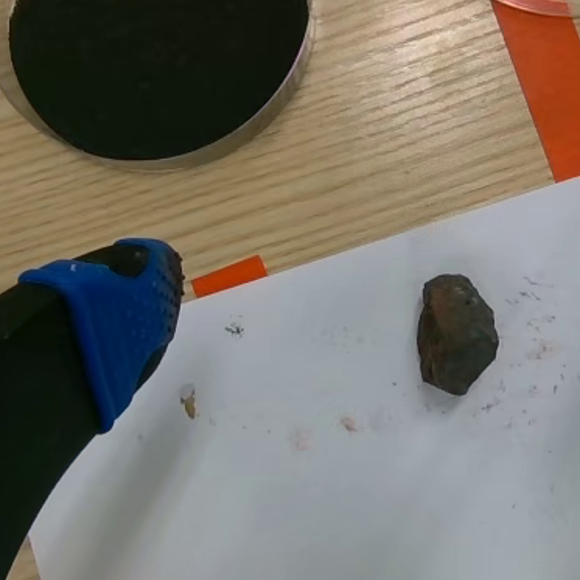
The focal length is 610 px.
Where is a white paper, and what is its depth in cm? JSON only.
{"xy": [331, 492], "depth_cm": 15.8}
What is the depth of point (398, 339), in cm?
16.1
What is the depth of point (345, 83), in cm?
16.6
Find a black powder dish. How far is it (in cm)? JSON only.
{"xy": [156, 45], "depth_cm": 16.3}
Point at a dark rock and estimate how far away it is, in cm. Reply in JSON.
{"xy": [456, 333], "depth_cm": 13.9}
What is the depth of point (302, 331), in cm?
16.1
